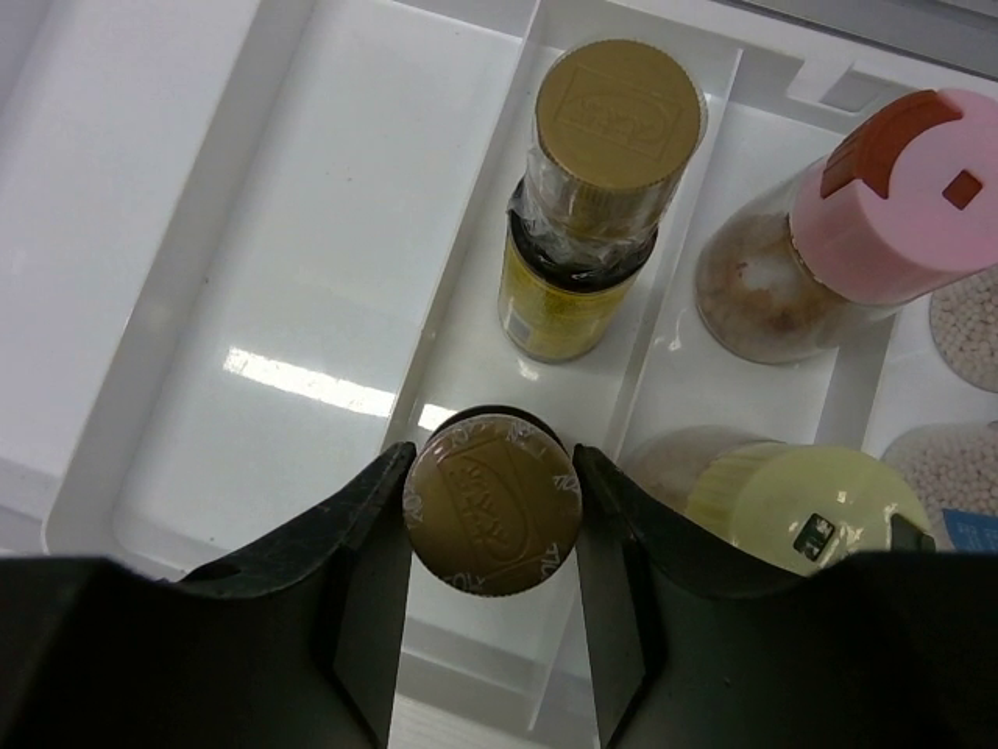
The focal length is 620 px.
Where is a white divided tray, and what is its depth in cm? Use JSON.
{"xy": [306, 336], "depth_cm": 25.1}
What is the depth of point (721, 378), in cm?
24.7
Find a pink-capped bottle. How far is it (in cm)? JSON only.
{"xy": [884, 222], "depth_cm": 14.5}
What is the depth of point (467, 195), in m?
0.247
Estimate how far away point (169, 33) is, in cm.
27.2
